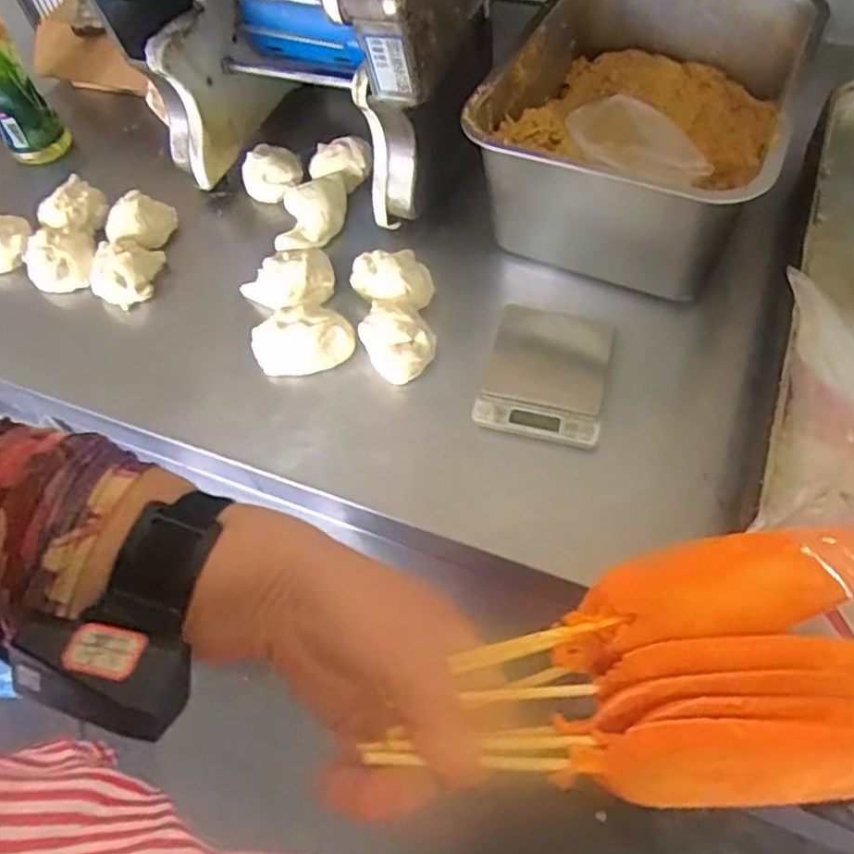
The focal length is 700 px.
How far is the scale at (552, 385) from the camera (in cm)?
60.3
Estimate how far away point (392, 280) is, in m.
0.65
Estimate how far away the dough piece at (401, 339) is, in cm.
62.1
